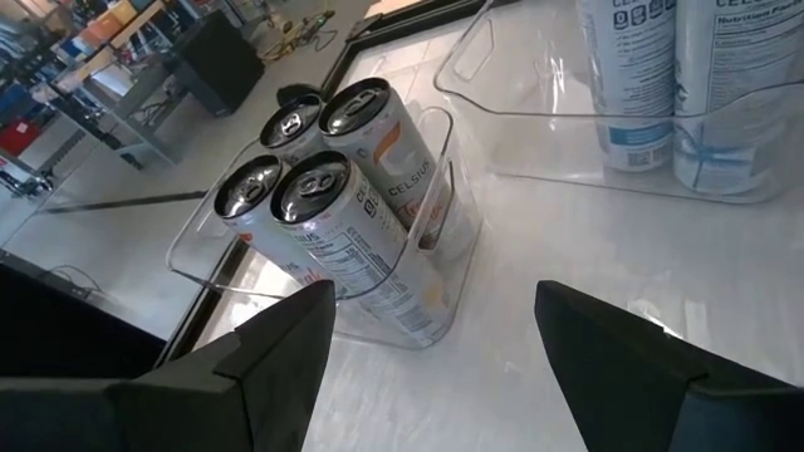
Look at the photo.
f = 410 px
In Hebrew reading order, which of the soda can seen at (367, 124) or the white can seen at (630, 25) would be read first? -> The white can.
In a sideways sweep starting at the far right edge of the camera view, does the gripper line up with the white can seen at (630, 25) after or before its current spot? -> Before.
